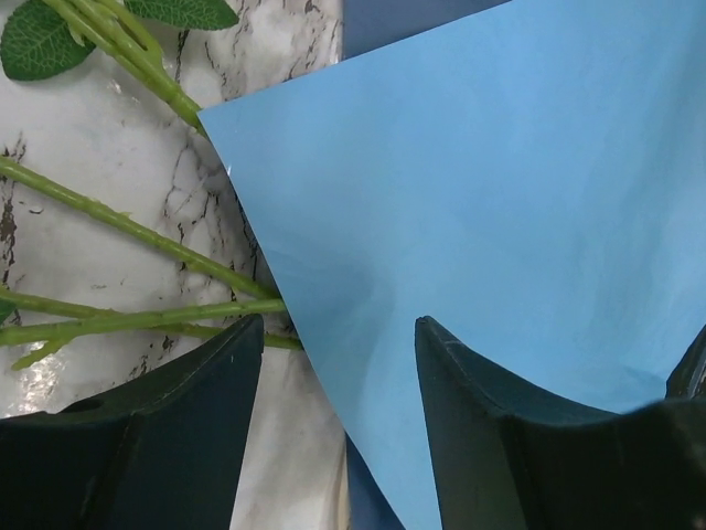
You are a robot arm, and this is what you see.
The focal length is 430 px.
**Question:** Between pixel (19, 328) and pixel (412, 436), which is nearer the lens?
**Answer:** Pixel (19, 328)

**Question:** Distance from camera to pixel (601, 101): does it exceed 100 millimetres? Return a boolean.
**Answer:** True

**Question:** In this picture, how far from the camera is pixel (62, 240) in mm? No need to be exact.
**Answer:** 136 millimetres

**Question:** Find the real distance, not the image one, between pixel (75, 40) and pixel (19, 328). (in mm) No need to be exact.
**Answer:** 86 millimetres

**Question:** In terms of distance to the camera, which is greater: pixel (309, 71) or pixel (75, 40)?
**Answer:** Pixel (309, 71)

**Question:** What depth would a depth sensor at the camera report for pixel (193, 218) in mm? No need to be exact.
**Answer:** 154 millimetres

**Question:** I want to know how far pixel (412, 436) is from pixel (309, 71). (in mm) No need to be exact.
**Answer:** 166 millimetres

